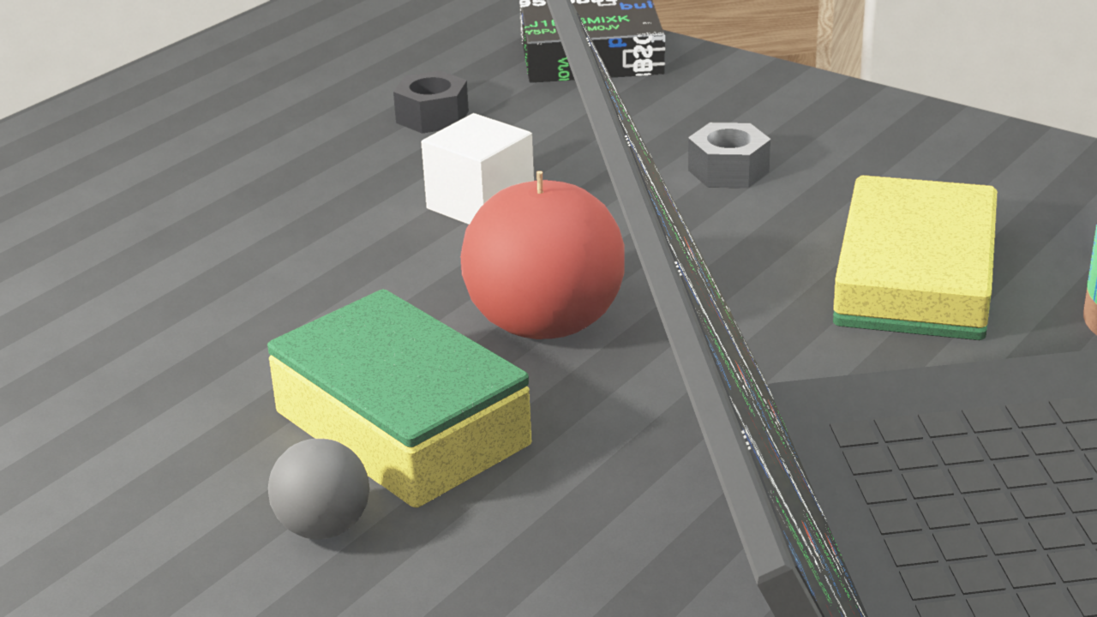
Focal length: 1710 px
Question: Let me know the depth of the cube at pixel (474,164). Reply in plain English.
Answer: 0.876 m or so.

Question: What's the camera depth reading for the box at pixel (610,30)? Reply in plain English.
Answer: Approximately 1.048 m.

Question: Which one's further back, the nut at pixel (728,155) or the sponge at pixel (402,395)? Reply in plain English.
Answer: My answer is the nut.

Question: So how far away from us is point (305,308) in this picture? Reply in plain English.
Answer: Roughly 0.833 m from the viewpoint.

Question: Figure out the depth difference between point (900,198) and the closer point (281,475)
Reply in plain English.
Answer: 0.190 m farther.

